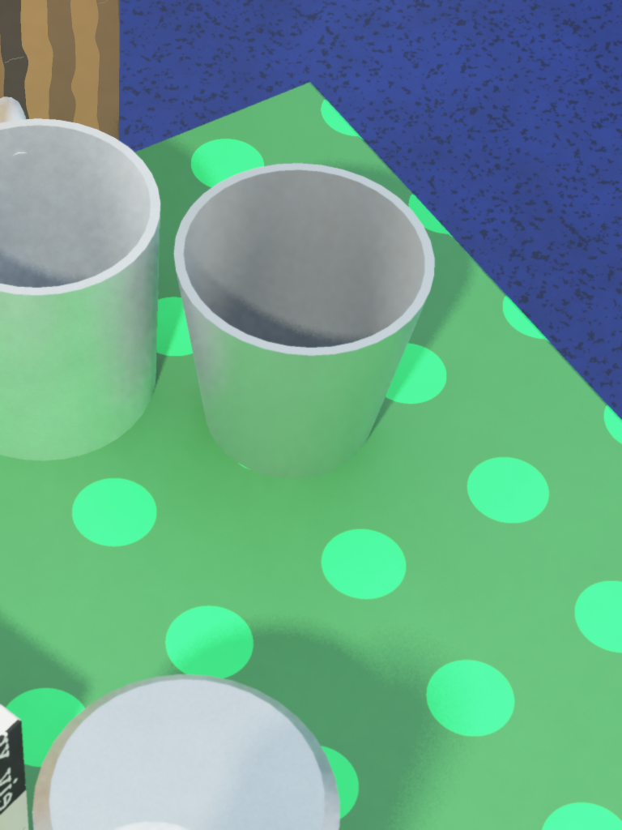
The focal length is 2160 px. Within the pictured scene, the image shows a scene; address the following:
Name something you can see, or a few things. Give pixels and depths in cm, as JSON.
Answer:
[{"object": "cup", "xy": [299, 291], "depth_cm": 73.3}]

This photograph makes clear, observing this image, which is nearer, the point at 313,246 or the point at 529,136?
the point at 313,246

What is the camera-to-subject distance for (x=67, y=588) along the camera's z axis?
684 mm

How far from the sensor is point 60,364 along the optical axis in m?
0.678

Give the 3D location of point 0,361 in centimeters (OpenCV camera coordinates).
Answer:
(-9.7, -1.7, 67.7)

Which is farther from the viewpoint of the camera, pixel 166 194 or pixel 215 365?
pixel 166 194

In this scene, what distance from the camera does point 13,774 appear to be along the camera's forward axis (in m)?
0.585

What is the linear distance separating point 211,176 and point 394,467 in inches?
5.82

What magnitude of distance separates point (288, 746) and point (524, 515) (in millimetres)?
208

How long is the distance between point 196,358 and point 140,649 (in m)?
0.095

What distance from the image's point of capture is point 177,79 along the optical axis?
211.8 centimetres

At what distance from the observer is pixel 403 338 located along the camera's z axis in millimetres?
671

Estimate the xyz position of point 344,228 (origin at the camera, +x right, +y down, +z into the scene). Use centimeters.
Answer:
(1.1, -6.1, 71.1)

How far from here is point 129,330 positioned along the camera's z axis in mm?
686

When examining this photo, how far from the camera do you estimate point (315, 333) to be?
0.743m

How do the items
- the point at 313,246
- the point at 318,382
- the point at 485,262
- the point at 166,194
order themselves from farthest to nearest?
the point at 485,262, the point at 166,194, the point at 313,246, the point at 318,382

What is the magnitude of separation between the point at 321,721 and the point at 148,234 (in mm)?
160

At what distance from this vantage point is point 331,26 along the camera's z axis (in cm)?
218.3
